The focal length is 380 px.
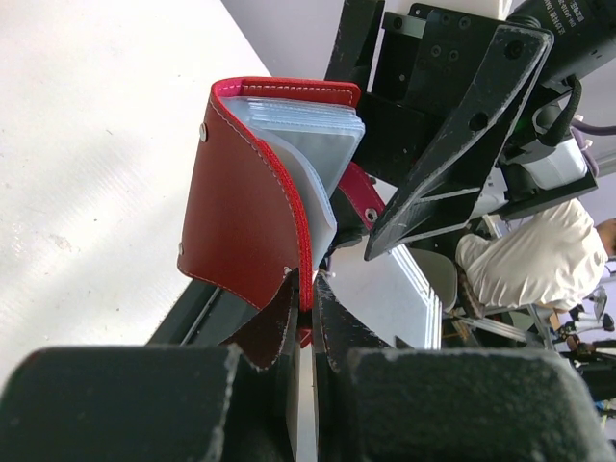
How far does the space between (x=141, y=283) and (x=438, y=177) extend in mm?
297

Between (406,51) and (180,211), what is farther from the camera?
(180,211)

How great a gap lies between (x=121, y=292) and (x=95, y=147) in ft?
0.476

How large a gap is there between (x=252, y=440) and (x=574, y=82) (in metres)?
0.293

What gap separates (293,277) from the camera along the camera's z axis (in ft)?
0.443

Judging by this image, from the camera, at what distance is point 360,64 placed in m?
0.205

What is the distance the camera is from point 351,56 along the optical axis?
8.04 inches

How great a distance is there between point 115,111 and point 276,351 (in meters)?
0.412

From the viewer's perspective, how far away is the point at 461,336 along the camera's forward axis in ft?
9.948

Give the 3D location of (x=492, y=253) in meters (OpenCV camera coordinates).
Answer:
(0.873, 0.079, 1.798)

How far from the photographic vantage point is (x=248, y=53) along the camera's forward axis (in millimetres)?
642

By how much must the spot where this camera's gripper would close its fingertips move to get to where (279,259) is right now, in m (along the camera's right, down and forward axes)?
(-0.011, -0.008, 0.005)

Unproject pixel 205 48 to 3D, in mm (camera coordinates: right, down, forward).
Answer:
(-154, -277, 552)

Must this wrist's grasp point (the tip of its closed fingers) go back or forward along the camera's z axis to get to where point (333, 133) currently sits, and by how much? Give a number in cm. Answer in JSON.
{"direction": "forward", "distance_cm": 2.2}

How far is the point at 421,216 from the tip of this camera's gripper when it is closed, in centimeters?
8.4

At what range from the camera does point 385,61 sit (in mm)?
218

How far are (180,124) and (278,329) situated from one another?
0.437 meters

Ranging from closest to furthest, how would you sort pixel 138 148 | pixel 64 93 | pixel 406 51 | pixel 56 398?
pixel 56 398 < pixel 406 51 < pixel 64 93 < pixel 138 148

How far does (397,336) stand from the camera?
2.501 ft

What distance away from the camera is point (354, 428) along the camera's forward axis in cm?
3.1

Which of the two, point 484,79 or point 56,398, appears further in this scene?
point 484,79

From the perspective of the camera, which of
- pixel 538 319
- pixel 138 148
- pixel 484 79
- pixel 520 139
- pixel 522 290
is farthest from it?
pixel 538 319

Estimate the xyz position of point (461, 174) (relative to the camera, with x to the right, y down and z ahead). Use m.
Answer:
(0.081, -0.033, 0.202)

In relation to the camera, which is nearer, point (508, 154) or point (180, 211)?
point (508, 154)

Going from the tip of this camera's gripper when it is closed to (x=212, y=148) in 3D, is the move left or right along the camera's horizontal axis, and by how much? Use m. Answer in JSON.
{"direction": "left", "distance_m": 0.039}

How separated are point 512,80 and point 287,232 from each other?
4.66 inches

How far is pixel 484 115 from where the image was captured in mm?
169
